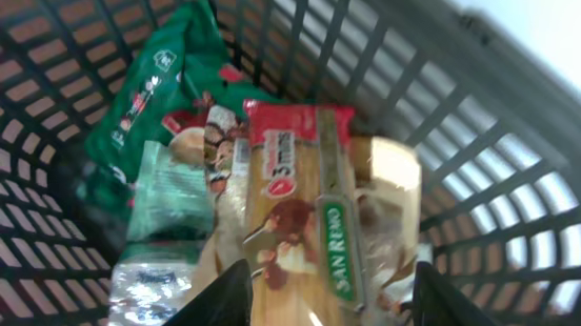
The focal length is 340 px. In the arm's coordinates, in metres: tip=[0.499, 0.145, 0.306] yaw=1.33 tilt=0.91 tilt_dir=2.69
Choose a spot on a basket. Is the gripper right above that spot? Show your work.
Basket: at (545, 225)
Spot straight below the gripper: (287, 295)
Gap right in the picture ≈ 0.171 m
Gap up in the picture ≈ 0.046 m
Picture right, in the arm's axes = (cos(yaw), sin(yaw)) = (cos(1.33), sin(1.33)) = (0.238, 0.971)
Picture up, in the arm's axes = (-sin(yaw), cos(yaw)) = (-0.971, 0.238)
Move = gap right × picture right + gap up × picture up = 0.171 × (0.238, 0.971) + 0.046 × (-0.971, 0.238) = (-0.004, 0.177) m
Goal = tip + move = (0.499, 0.145) + (-0.004, 0.177) = (0.495, 0.322) m
Distance to move = √((-0.004)² + 0.177²) = 0.177 m
Lined up (within 0.02 m)? 0.177 ≥ 0.02, so no
